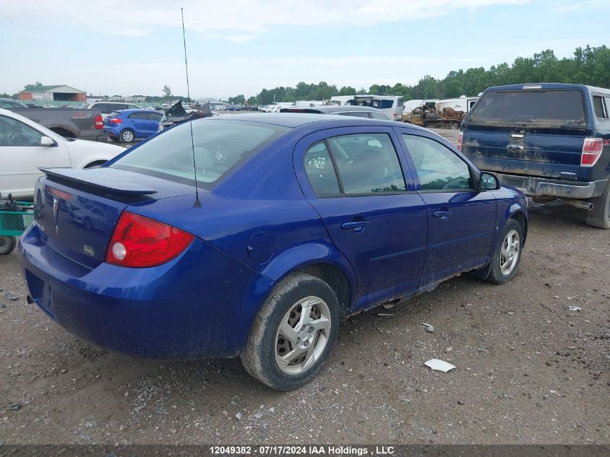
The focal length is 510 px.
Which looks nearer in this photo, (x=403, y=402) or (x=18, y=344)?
(x=403, y=402)

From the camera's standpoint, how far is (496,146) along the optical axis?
7.78 m

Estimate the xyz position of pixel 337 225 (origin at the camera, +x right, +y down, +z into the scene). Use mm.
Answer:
(204, -18, 3162)

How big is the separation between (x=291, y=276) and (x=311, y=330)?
0.39 m

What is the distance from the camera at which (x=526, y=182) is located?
740 cm

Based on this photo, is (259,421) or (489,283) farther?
(489,283)

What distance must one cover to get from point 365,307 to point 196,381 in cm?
124

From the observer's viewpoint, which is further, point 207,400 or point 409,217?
point 409,217

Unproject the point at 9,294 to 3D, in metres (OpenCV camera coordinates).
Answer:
(-2.63, 0.59, 4.56)

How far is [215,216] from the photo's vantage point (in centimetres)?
265

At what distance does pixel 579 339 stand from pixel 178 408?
3.10 m

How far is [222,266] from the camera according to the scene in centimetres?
261

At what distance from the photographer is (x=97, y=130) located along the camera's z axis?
13.4 metres

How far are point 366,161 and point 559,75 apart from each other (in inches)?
3275

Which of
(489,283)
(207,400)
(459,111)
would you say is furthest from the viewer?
(459,111)

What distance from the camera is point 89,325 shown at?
2.58m

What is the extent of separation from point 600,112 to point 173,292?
7.41m

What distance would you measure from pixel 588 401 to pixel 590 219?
558 cm

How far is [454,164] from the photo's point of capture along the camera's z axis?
440cm

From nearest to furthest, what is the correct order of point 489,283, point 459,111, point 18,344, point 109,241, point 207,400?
point 109,241, point 207,400, point 18,344, point 489,283, point 459,111

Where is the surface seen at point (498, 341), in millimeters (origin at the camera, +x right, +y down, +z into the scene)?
(1506, 878, 3981)

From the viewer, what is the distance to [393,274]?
3.69 m

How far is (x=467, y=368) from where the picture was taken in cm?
353
